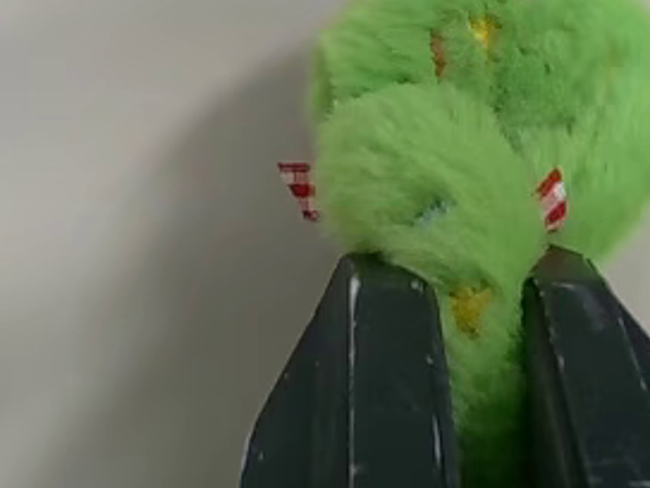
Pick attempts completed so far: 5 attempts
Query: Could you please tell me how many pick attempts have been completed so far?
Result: 5 attempts
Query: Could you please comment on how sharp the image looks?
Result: Somewhat blurry and soft.
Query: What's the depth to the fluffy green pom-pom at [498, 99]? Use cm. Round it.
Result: 10 cm
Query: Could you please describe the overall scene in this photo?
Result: A fluffy bright green plush item with small red-and-white tabs and yellow patches sits between two dark gripper jaws. The background is a plain, pale grey surface with a soft shadow on the left.
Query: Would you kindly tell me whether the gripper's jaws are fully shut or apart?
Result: The jaws are apart, with green plush material between them.
